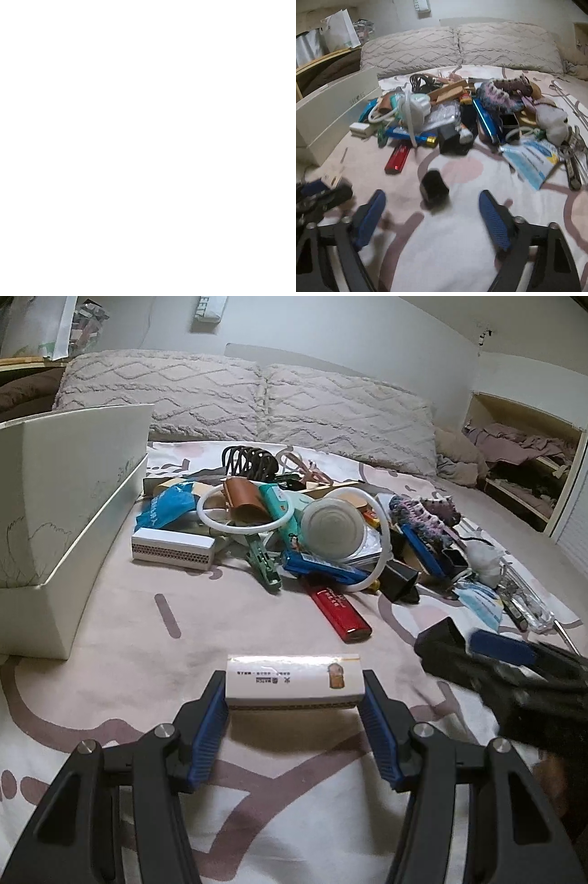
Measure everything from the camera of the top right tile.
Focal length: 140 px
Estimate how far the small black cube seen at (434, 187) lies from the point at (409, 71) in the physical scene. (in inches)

29 inches.

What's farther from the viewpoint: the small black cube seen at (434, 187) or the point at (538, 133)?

The point at (538, 133).

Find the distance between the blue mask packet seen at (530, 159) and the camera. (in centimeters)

13 centimeters.

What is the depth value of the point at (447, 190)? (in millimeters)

113 millimeters.

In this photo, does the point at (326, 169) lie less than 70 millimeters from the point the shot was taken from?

No.

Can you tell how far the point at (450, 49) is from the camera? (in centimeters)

65 centimeters.

